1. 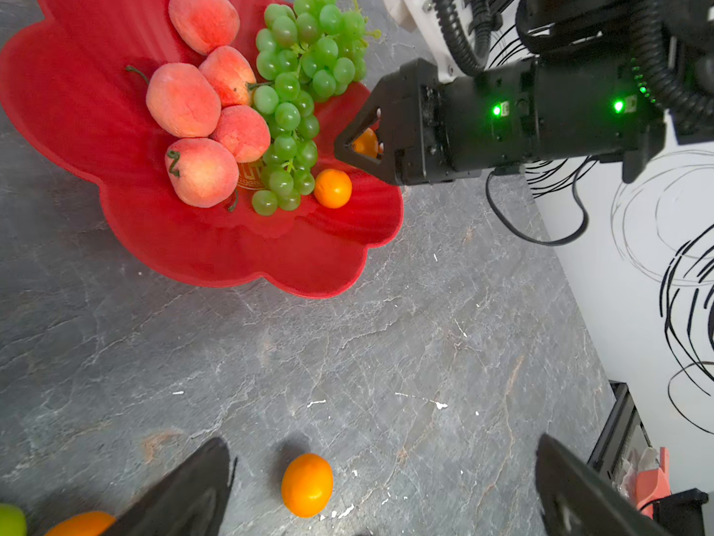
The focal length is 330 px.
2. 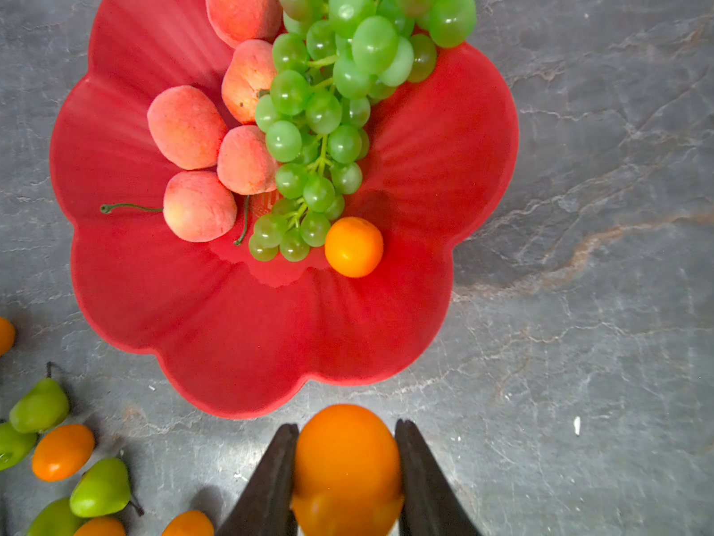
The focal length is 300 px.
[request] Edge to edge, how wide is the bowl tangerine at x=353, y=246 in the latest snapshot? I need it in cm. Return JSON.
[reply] {"value_cm": 3.2}
